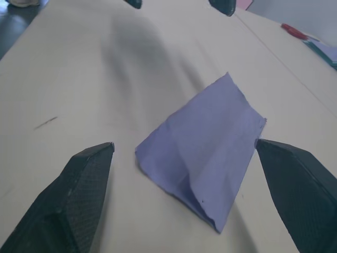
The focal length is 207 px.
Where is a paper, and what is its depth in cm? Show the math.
Position in the image: (208, 145)
Endpoints: (175, 112), (241, 181)
Size in pixels = sqrt((241 - 175)**2 + (181 - 112)**2) = 95 px
Real size ~ 7.1 cm
Distance = focal length * real size / size in pixels = 207 * 7.1 / 95 = 15.5 cm
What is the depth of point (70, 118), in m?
0.130
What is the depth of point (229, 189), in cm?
13.3
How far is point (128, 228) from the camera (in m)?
0.098
